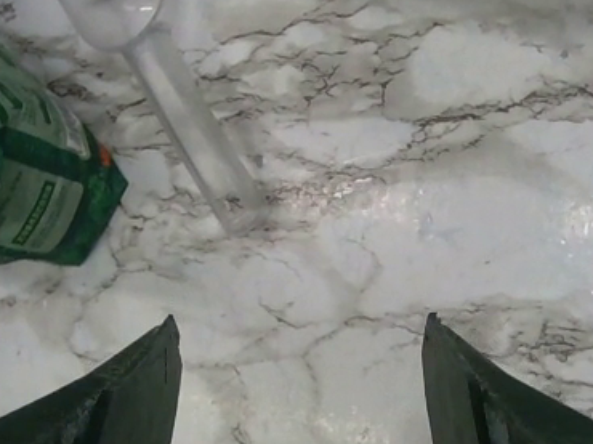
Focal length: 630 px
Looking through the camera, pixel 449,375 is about 4.6 inches away.
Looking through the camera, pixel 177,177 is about 14.4 inches away.
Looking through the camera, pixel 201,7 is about 14.5 inches away.
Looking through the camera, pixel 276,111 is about 13.8 inches away.
